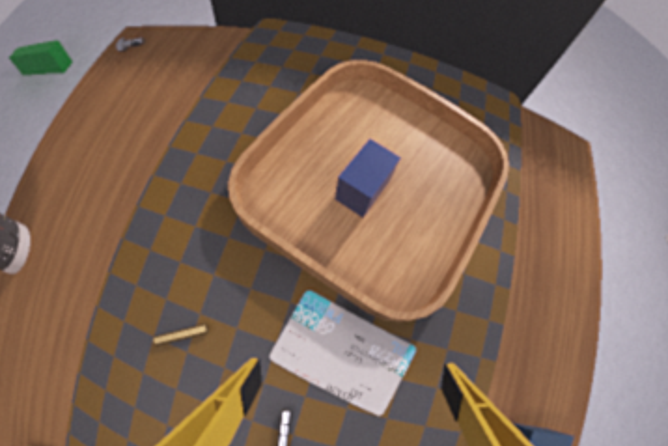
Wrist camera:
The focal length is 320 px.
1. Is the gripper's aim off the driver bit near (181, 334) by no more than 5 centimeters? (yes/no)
no
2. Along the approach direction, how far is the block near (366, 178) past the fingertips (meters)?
0.103 meters
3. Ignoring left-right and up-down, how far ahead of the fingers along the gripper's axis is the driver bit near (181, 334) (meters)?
0.076 meters
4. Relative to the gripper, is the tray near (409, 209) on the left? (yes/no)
no
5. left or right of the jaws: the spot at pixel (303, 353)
left
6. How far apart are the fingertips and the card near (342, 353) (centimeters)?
9.8 centimeters
